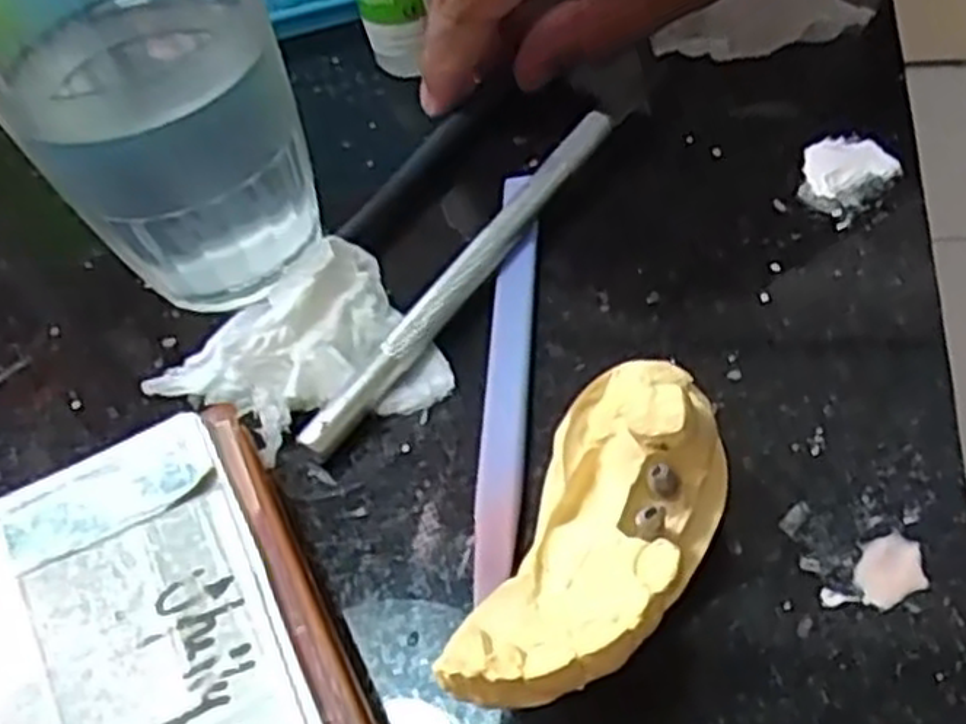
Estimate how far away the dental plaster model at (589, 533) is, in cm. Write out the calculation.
Endpoints: (679, 365), (501, 709)
Real size: about 6.8 cm
Size in pixels = sqrt((679 - 501)^2 + (709 - 365)^2) = 387 px
Focal length: about 1000 px
Depth = focal length * real size / size in pixels = 1000 * 6.8 / 387 = 17.6 cm
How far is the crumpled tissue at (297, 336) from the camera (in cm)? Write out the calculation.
Endpoints: (146, 396), (341, 239)
Real size: about 5.6 cm
Size in pixels = sqrt((341 - 146)^2 + (396 - 239)^2) = 250 px
Depth = focal length * real size / size in pixels = 1000 * 5.6 / 250 = 22.4 cm
